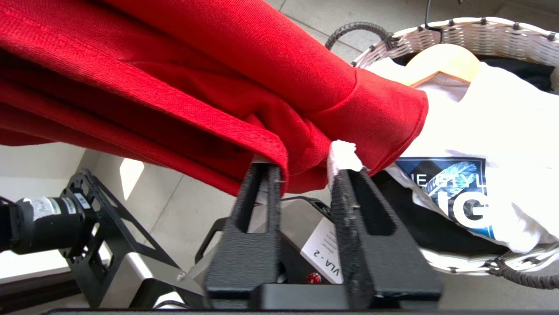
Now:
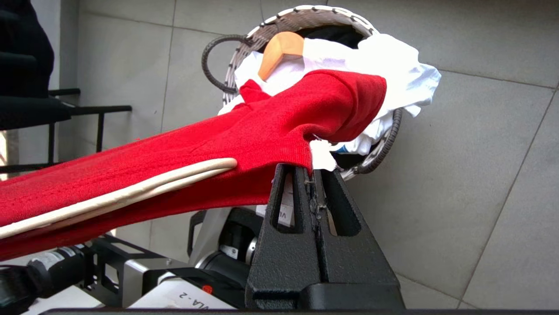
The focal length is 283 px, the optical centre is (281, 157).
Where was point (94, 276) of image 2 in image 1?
[85, 248]
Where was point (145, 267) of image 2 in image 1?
[148, 273]
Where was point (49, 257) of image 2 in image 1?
[44, 205]
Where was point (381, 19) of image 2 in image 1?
hidden
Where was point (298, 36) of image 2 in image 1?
[472, 56]
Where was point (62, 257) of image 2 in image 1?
[59, 210]
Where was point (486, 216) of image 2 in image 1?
out of view
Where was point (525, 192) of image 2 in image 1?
out of view
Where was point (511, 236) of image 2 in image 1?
out of view
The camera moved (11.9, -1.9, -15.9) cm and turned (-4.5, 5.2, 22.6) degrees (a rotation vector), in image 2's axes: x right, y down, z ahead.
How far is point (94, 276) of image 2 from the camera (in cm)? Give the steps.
Match in image 1: (85, 248)
Lens distortion: small
With the camera's turn undone = (85, 248) rotated by (4.5, -5.2, -22.6) degrees = (101, 304)
Shift in y = 304 - 276 = 28 px
Pixels from centre = 304 - 157 = 147 px
Depth = (focal length * move down - pixels from centre * move ahead) / shift = (283 * (-1.9) - 147 * (-15.9)) / 28 = (-537.7 - (-2337.3)) / 28 = 1799.6 / 28 = 64.3 cm
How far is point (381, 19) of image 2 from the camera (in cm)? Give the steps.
Match in image 1: hidden, so can't triangulate
Depth by eye: about 80.4 cm
